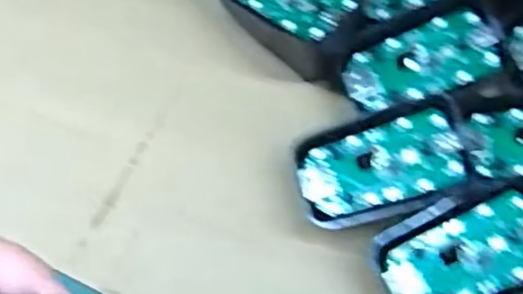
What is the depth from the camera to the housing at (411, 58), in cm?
31.3
